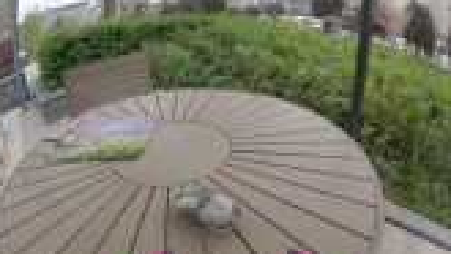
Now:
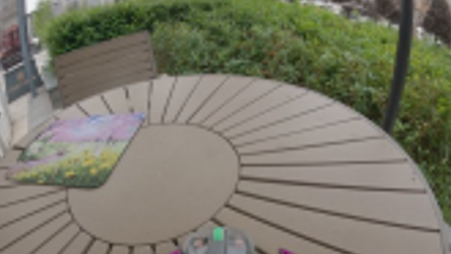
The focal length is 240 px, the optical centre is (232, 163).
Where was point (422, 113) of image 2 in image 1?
[391, 118]
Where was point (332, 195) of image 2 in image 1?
[292, 159]
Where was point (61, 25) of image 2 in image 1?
[54, 40]
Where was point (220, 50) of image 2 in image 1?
[204, 68]
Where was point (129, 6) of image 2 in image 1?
[119, 24]
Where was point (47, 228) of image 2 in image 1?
[99, 185]
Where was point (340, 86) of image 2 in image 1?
[314, 97]
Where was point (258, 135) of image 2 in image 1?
[243, 128]
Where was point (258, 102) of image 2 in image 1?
[242, 108]
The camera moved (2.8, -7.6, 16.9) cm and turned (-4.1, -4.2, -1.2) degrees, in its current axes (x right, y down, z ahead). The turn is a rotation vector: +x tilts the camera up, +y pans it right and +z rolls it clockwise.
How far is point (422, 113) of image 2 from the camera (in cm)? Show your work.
Match in image 1: (391, 118)
Lens distortion: too large to triangulate
Depth by eye ≈ 114.7 cm
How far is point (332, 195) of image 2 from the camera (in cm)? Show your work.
Match in image 1: (292, 159)
Lens distortion: too large to triangulate
Depth by eye ≈ 27.5 cm
